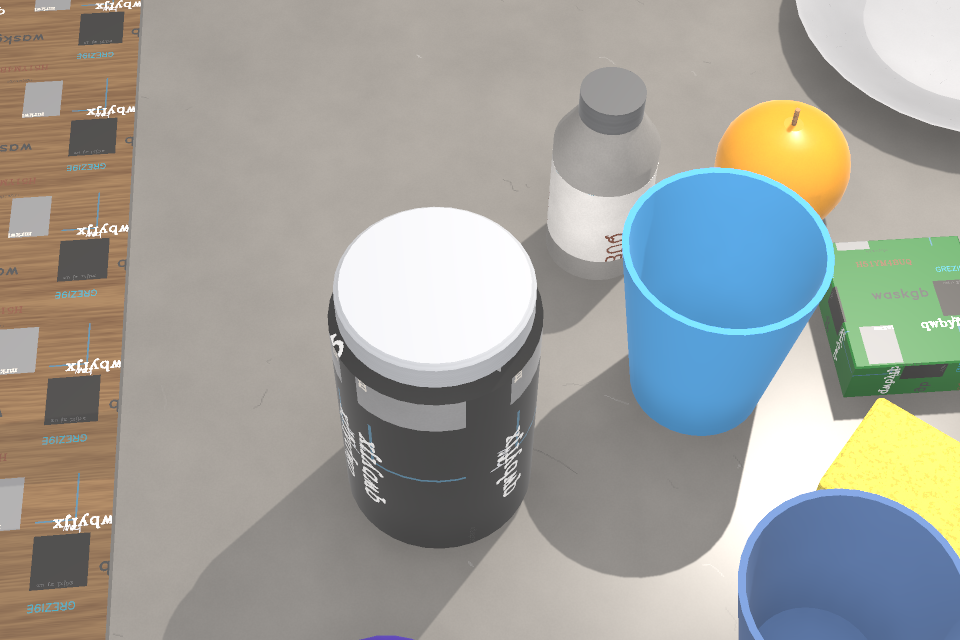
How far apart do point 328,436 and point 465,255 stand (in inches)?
6.25

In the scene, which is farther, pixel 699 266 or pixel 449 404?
pixel 699 266

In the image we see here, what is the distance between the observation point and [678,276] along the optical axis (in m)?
0.667

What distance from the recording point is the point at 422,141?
768 millimetres

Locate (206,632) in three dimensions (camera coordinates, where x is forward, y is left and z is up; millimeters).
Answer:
(606, 116, -133)

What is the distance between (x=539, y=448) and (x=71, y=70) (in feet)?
3.751

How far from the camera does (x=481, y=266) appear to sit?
1.764 ft

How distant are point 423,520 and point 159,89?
32.1 centimetres

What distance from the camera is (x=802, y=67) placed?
80.3cm

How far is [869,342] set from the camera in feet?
2.178

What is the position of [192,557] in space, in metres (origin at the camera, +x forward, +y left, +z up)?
(0.626, 0.126, -0.104)

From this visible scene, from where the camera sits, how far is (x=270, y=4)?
828 mm

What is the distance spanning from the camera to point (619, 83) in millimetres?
644

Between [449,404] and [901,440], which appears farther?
[901,440]

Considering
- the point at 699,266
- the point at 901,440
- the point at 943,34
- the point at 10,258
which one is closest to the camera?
the point at 901,440

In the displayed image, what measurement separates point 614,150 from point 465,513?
0.586 ft

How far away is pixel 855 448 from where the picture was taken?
2.023 ft

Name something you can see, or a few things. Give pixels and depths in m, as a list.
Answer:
- cup (721, 278): 0.668 m
- bottle (599, 173): 0.653 m
